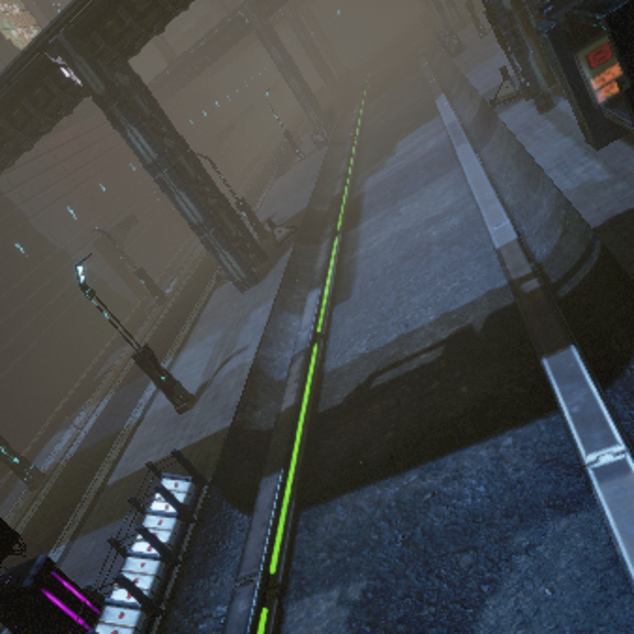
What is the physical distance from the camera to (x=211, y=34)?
5417 cm

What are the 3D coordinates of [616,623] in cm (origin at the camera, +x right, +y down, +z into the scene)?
(379, 393, 760)

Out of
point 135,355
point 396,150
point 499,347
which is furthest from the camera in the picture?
point 396,150

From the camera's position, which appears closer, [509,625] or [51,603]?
[509,625]

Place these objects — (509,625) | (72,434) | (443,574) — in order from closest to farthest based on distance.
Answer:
(509,625) < (443,574) < (72,434)

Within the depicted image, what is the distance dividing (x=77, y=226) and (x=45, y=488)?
913 inches

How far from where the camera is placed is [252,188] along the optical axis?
5286cm

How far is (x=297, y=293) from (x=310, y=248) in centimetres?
493

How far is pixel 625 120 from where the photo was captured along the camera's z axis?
14955mm

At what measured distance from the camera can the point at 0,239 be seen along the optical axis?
32.9m

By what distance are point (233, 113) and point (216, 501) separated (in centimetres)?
7333

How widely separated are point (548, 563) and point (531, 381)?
4.41 meters

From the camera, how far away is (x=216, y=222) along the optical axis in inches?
1002

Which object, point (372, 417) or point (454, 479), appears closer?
point (454, 479)

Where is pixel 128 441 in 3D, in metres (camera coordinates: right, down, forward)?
(-6.51, 4.33, 19.91)

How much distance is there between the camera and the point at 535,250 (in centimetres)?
1679

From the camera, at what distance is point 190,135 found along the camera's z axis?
6418cm

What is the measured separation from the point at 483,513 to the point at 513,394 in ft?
9.89

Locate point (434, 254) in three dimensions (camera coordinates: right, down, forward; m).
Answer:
(3.87, -2.02, 20.79)

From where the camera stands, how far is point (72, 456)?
873 inches

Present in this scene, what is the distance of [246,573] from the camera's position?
11.3m

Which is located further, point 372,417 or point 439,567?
point 372,417

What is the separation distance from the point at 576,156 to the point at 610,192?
10.7ft
